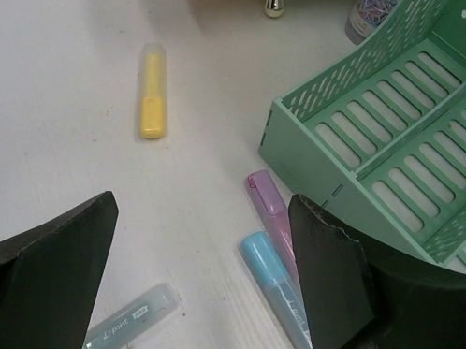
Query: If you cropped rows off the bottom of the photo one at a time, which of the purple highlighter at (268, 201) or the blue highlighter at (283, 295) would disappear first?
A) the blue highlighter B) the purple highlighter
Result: A)
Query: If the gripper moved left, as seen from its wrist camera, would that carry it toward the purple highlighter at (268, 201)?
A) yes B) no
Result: B)
